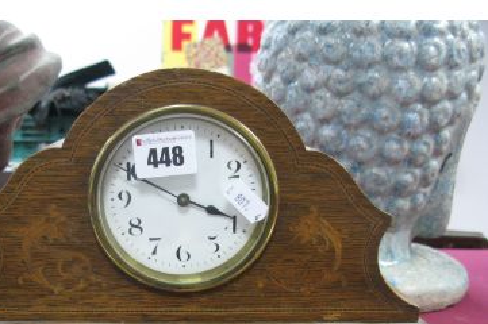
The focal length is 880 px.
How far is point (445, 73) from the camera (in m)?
0.570
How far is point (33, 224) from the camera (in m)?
0.483
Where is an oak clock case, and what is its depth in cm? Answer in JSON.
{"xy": [175, 312], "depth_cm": 49.2}
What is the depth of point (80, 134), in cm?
47.4
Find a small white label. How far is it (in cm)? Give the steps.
Location: (164, 154)
Opposite edges: (134, 157), (195, 150)
Size in the image = √((195 − 134)² + (157 − 150)²) = 61 px
Physical size ≈ 3.3 cm
Depth = focal length × physical size / size in the image = 880 × 3.3 / 61 = 47.6 cm
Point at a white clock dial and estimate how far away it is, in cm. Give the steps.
Location: (181, 204)
Opposite edges: (115, 258), (253, 147)
Size in the image = √((253 − 115)² + (258 − 147)²) = 177 px
Physical size ≈ 9.8 cm
Depth = focal length × physical size / size in the image = 880 × 9.8 / 177 = 48.7 cm
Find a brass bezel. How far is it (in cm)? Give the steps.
Location: (196, 277)
Opposite edges: (112, 262), (264, 147)
Size in the image = √((264 − 112)² + (262 − 147)²) = 191 px
Physical size ≈ 10.5 cm
Depth = focal length × physical size / size in the image = 880 × 10.5 / 191 = 48.4 cm
